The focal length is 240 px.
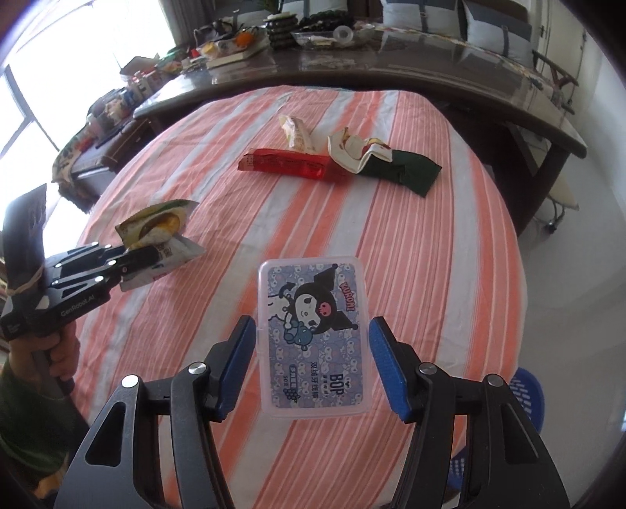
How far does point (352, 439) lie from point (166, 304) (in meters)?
0.205

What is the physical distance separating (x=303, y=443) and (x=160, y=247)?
7.53 inches

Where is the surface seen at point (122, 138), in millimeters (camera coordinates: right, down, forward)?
(-735, -471, 641)

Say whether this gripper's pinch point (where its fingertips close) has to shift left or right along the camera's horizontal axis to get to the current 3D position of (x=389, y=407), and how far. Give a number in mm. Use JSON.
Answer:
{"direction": "right", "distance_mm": 54}

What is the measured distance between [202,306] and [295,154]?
0.181 meters

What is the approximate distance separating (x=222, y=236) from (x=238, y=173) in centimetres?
9.4

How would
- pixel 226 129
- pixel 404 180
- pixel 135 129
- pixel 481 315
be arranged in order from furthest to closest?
pixel 135 129
pixel 226 129
pixel 404 180
pixel 481 315

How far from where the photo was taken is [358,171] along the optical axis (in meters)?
0.230

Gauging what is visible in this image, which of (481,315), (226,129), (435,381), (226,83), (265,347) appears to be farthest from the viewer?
(226,83)

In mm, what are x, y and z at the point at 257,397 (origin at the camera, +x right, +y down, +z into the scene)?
(-41, 106, 160)

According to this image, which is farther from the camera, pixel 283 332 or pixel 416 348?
pixel 416 348

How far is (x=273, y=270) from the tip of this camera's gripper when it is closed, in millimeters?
37

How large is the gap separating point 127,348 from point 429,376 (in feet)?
0.887

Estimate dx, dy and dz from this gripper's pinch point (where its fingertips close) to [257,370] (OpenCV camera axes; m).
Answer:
(-0.042, 0.050, 0.041)

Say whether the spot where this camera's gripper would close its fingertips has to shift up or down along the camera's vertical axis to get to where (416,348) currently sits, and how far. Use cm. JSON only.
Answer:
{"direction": "down", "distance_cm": 2.9}

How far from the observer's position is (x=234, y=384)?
78 millimetres

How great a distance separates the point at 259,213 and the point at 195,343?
14.2cm

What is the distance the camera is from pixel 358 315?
0.122m

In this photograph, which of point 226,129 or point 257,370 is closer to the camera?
point 257,370

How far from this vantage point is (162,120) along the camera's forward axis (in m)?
0.589

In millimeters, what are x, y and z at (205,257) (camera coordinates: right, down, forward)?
(-105, -2, 228)

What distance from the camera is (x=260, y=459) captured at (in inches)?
5.29

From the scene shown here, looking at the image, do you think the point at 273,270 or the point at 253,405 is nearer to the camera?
the point at 273,270

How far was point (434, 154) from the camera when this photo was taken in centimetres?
24.4

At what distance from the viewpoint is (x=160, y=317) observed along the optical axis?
0.663 feet

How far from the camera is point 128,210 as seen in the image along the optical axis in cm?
29.6

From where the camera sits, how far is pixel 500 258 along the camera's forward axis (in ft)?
0.570
